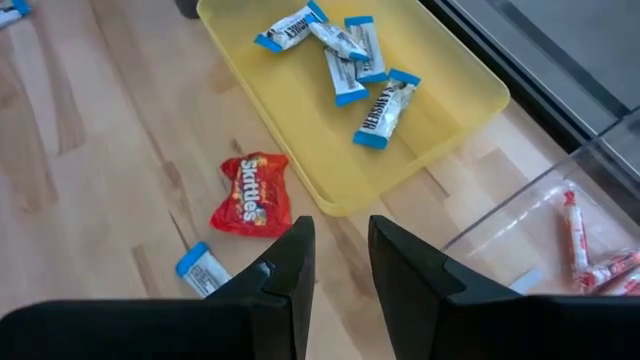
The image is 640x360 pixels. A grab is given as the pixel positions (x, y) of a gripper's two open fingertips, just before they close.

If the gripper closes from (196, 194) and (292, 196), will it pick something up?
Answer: No

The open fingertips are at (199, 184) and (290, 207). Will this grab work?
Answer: No

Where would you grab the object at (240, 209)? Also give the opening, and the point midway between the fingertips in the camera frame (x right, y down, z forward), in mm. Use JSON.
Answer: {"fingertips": [[244, 242], [257, 150]], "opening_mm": 90, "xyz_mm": [-62, 15, 302]}

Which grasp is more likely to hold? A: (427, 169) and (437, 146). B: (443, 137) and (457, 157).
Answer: B

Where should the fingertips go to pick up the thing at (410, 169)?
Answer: [[426, 146], [442, 168]]

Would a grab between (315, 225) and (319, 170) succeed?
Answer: Yes

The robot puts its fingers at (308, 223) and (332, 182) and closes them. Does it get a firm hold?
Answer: Yes

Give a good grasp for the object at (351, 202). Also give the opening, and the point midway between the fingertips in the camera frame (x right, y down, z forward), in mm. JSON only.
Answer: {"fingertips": [[323, 223], [332, 190]], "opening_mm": 31, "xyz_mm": [9, 26, 294]}

